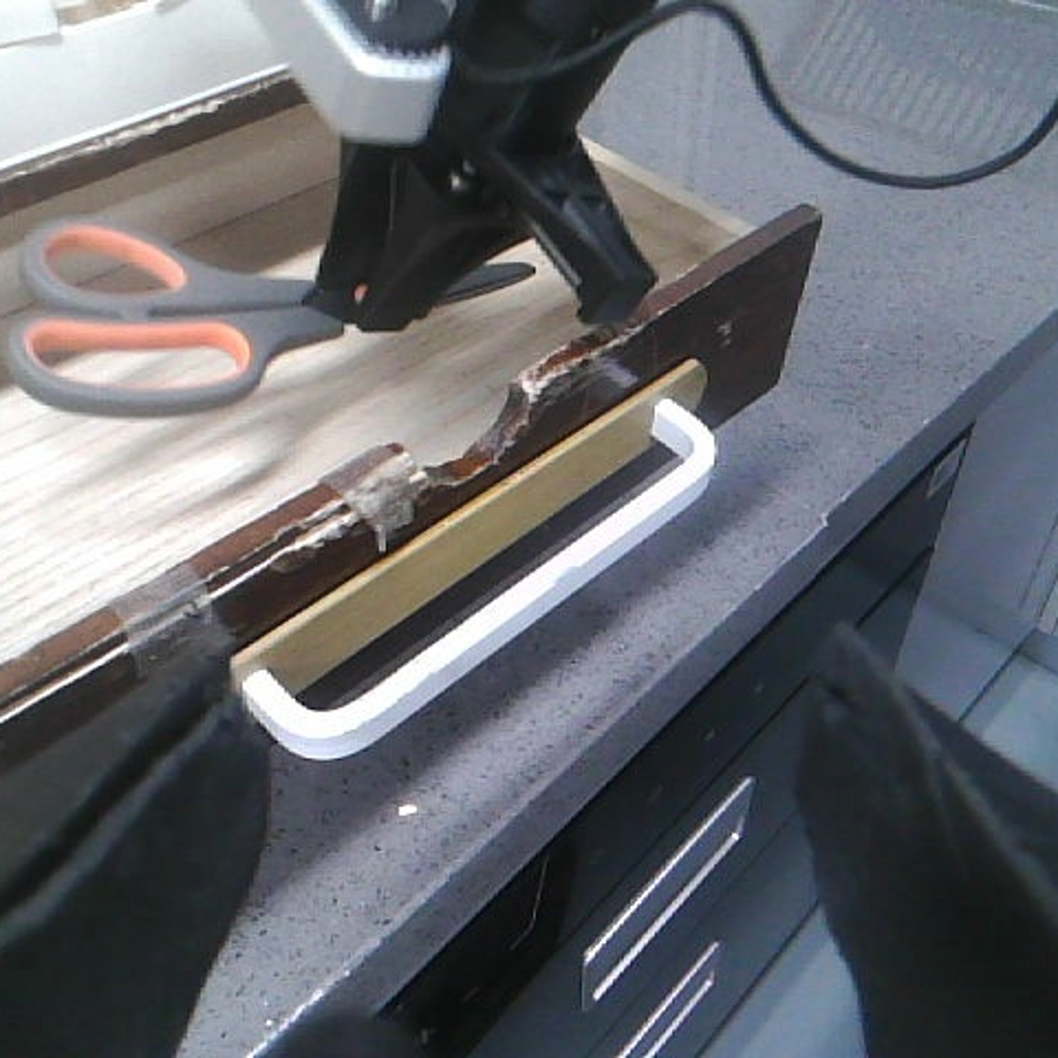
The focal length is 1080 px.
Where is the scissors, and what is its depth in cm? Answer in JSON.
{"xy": [199, 307], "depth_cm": 35.7}
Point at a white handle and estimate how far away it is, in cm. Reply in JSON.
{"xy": [311, 732], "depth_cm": 26.5}
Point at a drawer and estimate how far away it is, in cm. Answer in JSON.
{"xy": [29, 549], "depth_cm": 35.2}
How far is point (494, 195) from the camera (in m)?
0.312
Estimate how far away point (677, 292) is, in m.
0.334
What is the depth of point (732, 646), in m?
0.492
